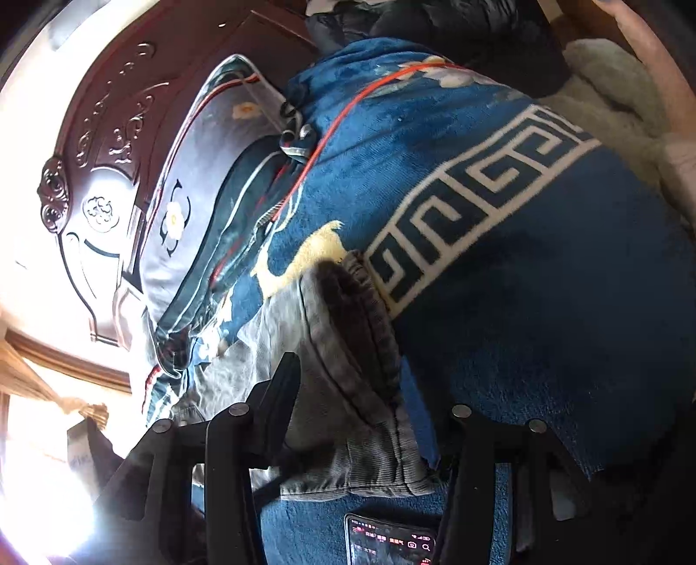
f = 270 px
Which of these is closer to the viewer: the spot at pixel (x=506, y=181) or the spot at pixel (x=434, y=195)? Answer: the spot at pixel (x=506, y=181)
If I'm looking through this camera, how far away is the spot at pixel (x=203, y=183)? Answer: 0.402 metres
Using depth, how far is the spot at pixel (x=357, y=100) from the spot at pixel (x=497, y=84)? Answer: 0.162 metres
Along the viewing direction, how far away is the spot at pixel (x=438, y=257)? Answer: 0.153 metres
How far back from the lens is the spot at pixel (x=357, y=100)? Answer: 0.258 metres
